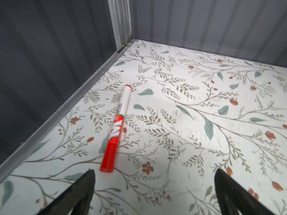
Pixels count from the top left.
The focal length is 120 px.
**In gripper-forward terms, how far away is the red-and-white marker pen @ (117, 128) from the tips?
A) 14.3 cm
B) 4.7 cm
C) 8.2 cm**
C

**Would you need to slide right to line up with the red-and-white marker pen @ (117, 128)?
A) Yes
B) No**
B

